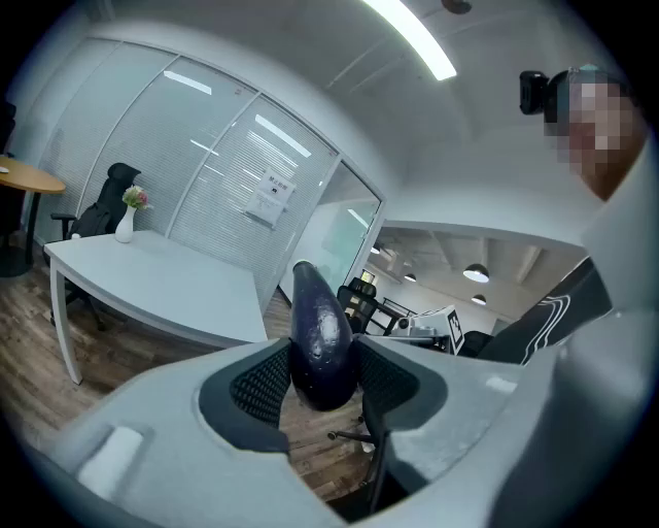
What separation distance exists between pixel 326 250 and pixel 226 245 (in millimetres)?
1185

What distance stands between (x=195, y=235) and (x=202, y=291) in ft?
2.694

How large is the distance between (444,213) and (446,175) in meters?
0.701

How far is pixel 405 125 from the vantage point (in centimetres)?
200.5

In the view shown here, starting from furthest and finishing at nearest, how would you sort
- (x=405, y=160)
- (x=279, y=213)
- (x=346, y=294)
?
1. (x=405, y=160)
2. (x=346, y=294)
3. (x=279, y=213)

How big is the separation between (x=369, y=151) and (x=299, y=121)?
1.039 metres

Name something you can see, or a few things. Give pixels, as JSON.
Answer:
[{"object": "eggplant", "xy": [318, 335]}]

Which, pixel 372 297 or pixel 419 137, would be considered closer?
pixel 372 297

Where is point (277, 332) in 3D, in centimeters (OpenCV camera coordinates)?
(-72.8, 98.8, 203.7)

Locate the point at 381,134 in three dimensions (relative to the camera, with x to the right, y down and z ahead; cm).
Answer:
(80.8, -197.4, 192.2)

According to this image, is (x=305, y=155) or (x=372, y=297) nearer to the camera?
(x=305, y=155)

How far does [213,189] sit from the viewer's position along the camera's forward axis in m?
1.116

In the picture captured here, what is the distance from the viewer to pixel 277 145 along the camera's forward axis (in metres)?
1.307

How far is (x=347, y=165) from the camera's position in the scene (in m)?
1.773

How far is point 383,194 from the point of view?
2.158m

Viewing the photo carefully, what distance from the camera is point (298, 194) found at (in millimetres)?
1528

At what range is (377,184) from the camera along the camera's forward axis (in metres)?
2.060

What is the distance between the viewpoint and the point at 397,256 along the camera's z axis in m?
5.233
